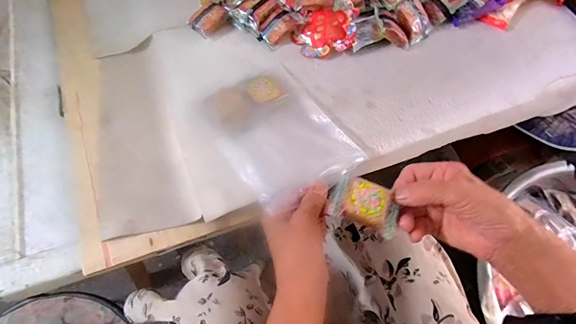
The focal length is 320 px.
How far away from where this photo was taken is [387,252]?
372 mm

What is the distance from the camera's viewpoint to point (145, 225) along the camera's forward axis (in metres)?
0.391

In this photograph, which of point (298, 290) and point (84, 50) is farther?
point (84, 50)

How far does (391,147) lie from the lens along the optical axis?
0.390 meters

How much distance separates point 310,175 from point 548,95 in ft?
1.150

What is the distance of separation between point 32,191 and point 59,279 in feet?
0.384

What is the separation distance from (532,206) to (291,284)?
76.5 cm

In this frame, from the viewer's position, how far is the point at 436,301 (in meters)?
0.347

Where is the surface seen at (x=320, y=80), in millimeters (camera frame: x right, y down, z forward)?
(45, -111, 441)

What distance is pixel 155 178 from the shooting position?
411mm

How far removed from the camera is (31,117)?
1.446 ft

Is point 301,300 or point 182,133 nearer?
point 301,300

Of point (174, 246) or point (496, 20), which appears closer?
point (174, 246)

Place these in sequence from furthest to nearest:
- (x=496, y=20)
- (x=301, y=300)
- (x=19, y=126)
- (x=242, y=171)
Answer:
(x=496, y=20) > (x=19, y=126) > (x=242, y=171) > (x=301, y=300)

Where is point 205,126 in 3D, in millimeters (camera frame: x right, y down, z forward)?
(-101, -43, 396)

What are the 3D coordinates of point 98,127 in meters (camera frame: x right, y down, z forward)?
(-0.258, -0.047, 0.442)

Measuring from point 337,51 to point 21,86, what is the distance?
45.2cm

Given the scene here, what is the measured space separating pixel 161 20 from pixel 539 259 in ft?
1.835

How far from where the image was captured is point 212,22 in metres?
0.473

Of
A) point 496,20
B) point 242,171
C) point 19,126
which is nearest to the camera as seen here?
point 242,171

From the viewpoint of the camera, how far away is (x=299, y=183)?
1.113ft

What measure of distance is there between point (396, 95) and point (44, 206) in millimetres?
458

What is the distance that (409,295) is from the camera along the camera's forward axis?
1.157 feet
